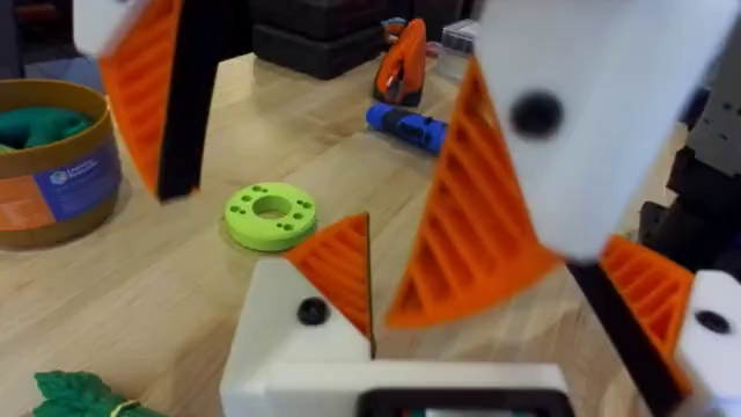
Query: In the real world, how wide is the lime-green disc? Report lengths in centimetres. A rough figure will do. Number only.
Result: 8
